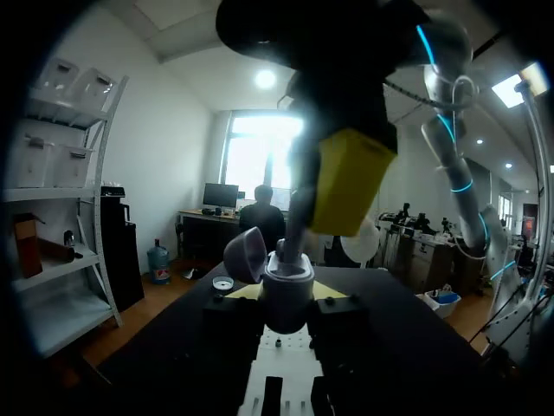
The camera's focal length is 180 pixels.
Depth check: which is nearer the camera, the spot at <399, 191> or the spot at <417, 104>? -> The spot at <417, 104>
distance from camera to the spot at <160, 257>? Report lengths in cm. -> Approximately 151 centimeters
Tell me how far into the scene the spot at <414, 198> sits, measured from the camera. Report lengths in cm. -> Approximately 246 centimeters
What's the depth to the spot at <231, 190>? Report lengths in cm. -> Approximately 259 centimeters
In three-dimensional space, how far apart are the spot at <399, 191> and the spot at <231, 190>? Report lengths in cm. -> Approximately 266 centimeters
